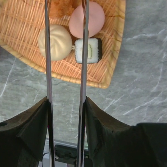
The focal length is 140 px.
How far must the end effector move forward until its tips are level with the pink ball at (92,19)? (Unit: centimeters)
~10 centimeters
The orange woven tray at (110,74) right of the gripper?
yes
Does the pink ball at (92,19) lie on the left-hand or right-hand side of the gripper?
right
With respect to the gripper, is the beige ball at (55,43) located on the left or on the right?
left
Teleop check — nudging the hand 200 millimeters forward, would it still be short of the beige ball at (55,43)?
no
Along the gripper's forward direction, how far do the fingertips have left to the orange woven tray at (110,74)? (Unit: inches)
~3 inches
